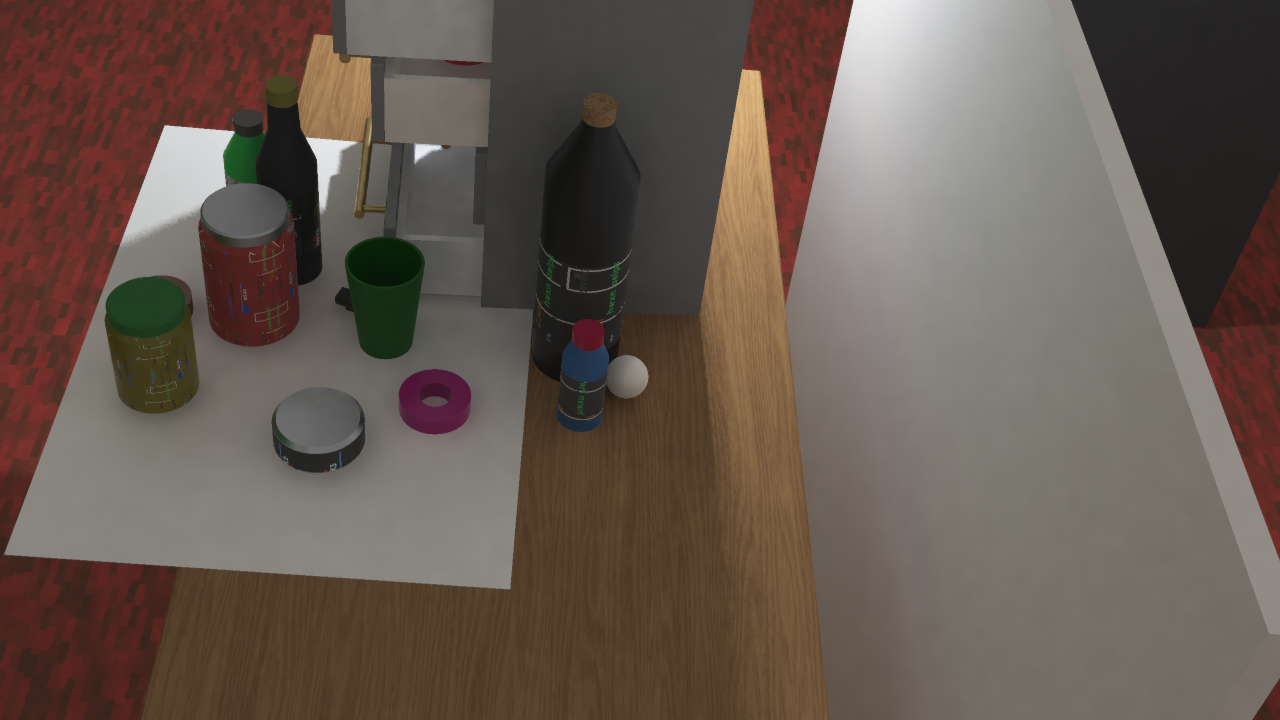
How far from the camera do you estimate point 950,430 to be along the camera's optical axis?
1398 millimetres

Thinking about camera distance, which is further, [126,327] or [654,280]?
[654,280]

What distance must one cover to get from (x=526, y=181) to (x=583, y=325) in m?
0.16

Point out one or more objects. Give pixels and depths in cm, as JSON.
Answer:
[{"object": "can", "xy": [318, 429], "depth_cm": 146.6}, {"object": "ball", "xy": [627, 376], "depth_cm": 155.5}]

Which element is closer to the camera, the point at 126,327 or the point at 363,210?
the point at 126,327

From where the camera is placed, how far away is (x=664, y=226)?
1593 mm

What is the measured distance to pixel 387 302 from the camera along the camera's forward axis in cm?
152.4

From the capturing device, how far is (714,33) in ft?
4.71

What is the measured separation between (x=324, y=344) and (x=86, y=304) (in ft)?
3.75

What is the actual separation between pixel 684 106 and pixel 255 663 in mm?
632

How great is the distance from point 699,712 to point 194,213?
798 mm

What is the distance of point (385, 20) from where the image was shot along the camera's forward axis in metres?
1.42

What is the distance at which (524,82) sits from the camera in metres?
1.46

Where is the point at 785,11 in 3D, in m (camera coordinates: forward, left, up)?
(3.430, -0.314, 0.752)

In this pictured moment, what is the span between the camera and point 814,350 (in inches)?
81.52

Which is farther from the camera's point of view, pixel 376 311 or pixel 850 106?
pixel 850 106

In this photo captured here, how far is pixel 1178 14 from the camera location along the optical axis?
2366 mm

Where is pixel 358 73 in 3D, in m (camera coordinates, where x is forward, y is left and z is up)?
(1.933, 0.342, 0.348)
